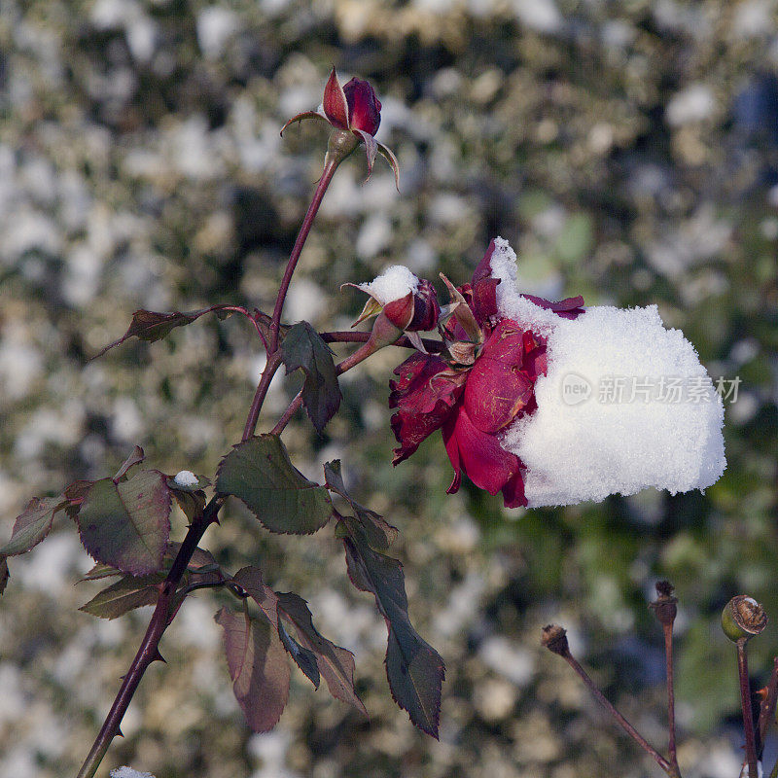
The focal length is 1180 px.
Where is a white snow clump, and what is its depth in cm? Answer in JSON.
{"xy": [612, 404], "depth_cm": 30.3}
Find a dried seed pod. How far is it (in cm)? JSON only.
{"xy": [743, 618], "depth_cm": 31.1}
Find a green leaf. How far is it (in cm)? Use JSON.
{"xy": [404, 639], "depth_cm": 30.7}
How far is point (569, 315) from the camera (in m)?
0.32
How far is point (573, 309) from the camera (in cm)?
32.3
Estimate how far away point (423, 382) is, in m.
0.31
